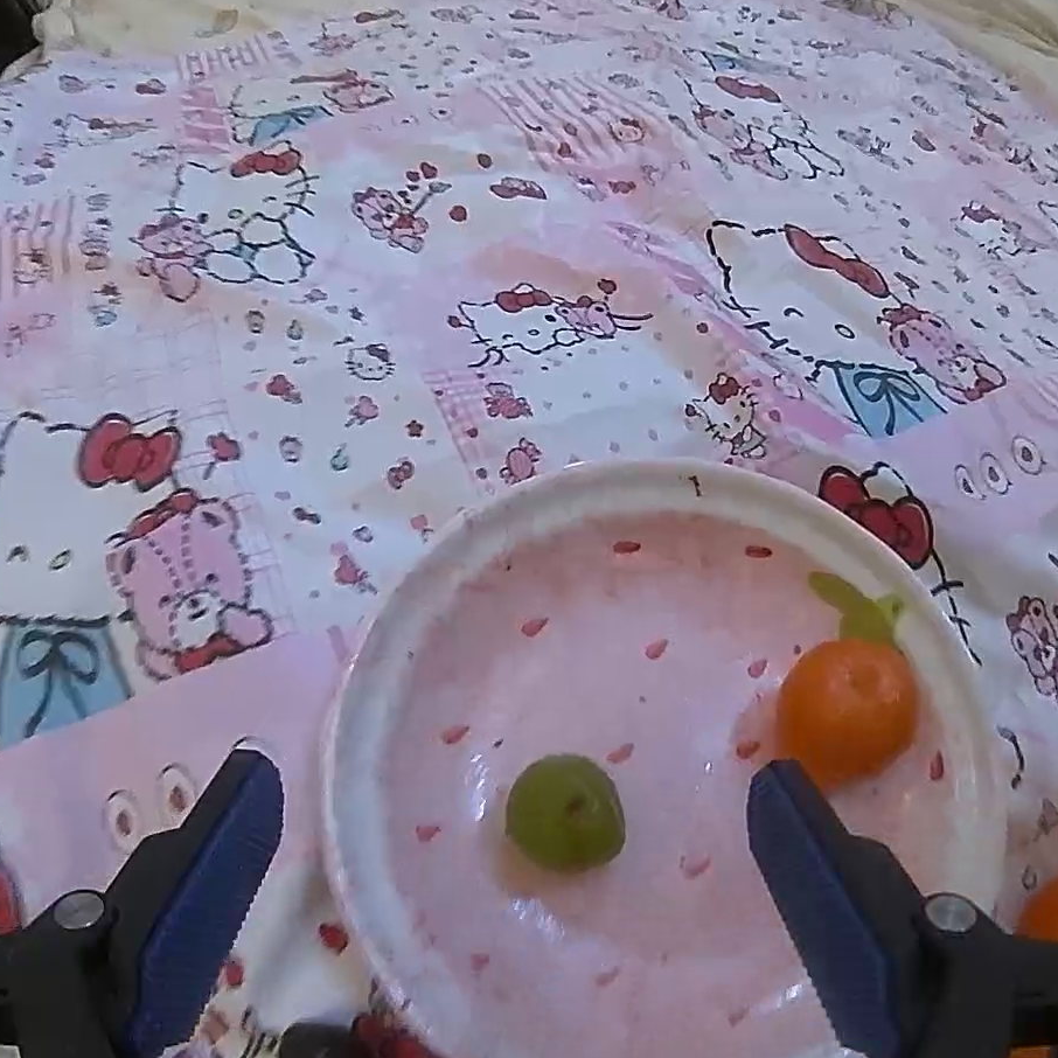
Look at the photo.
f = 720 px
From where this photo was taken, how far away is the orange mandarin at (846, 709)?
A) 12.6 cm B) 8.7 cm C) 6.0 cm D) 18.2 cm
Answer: D
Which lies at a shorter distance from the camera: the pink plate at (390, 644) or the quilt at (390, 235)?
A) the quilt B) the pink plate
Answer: B
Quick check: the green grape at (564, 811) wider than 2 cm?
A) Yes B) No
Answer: A
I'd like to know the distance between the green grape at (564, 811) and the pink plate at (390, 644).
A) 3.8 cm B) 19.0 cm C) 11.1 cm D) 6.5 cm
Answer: D
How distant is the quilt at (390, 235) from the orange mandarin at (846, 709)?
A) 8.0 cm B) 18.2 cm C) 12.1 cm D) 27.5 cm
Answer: D
